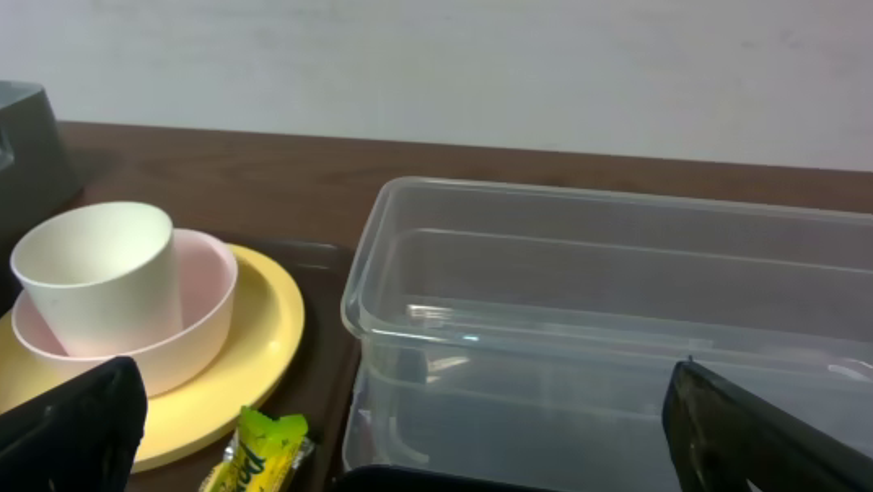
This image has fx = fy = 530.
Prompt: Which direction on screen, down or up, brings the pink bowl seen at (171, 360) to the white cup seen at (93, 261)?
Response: Up.

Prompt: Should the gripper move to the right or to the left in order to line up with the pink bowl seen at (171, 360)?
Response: Left.

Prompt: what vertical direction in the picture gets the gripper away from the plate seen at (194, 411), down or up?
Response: Up.

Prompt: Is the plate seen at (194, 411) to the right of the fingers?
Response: Nope.

